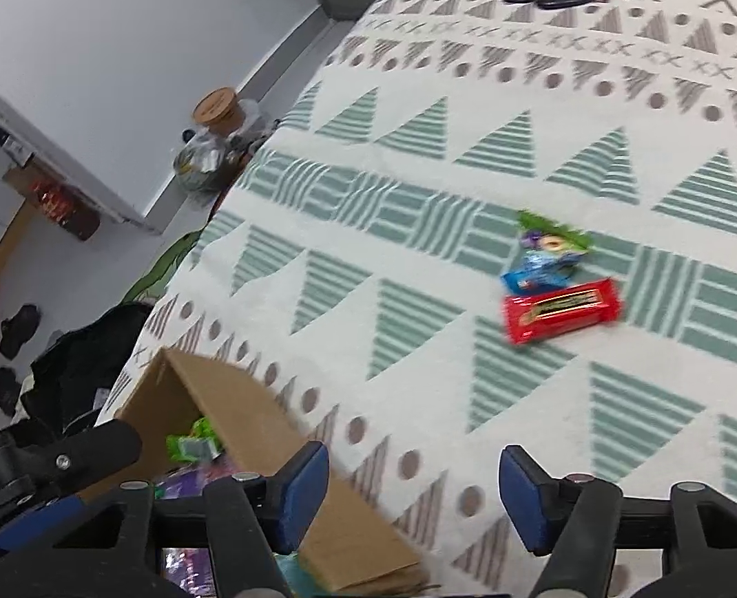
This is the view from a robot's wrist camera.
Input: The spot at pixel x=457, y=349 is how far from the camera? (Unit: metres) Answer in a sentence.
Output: Its depth is about 0.327 meters.
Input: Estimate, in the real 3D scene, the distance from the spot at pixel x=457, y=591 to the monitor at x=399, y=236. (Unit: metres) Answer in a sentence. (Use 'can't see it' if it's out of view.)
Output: can't see it
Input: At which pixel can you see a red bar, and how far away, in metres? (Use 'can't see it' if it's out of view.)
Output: x=558, y=310, 0.285 meters
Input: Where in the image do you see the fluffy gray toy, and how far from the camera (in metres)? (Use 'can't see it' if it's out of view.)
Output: can't see it
